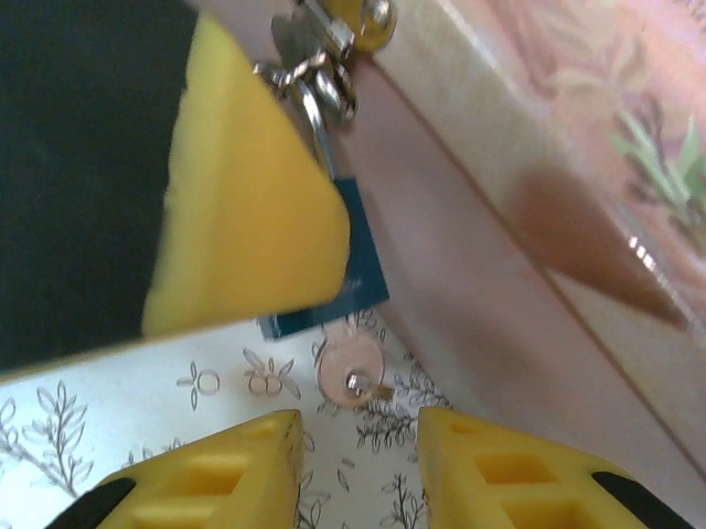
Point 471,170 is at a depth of 7 cm.
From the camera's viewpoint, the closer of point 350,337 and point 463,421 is point 463,421.
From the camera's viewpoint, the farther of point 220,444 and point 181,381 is point 181,381.
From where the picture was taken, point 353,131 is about 9 cm away.
